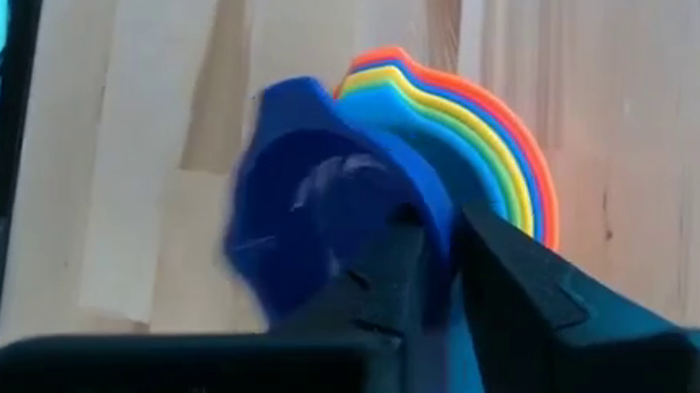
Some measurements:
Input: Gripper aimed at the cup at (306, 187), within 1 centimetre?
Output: No
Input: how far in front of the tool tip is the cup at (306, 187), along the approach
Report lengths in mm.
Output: 11 millimetres
